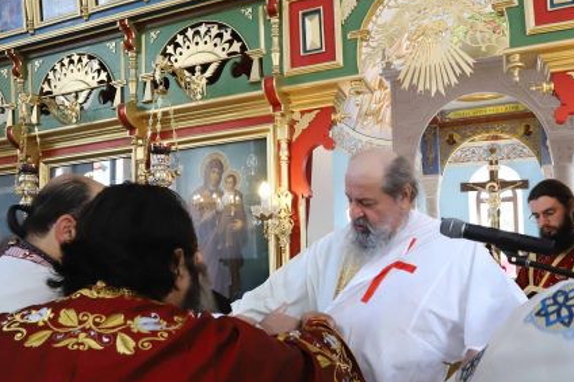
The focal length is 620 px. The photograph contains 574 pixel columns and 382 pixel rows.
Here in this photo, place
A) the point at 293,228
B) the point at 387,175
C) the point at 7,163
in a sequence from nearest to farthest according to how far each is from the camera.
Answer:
the point at 387,175 < the point at 293,228 < the point at 7,163

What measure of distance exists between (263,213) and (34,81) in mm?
3467

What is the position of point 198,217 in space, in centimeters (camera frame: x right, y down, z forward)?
(-78, 24, 554)

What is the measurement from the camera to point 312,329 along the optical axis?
1919 millimetres

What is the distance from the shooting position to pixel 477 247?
2.57 metres

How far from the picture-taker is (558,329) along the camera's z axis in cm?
103

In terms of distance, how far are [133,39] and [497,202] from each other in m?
5.16

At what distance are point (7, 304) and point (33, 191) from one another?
4245 millimetres

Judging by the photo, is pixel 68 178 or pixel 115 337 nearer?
pixel 115 337

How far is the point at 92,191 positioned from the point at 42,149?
16.0 feet

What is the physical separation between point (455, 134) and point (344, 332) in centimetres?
623

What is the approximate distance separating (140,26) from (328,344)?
5.02m

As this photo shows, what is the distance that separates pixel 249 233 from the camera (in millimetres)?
5268

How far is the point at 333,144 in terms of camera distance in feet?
16.6

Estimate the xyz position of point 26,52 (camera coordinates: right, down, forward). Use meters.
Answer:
(-2.78, -1.47, 6.99)

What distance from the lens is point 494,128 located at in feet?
25.7

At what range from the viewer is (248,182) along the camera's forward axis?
5.34 metres

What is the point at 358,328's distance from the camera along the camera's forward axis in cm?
238

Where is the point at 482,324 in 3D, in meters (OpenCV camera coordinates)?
(0.78, 0.53, 2.37)

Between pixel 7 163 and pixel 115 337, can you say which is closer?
pixel 115 337

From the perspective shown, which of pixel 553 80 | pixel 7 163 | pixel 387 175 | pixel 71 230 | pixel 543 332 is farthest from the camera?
pixel 7 163

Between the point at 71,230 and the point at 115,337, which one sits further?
the point at 71,230

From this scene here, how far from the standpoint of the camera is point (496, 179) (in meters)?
8.35
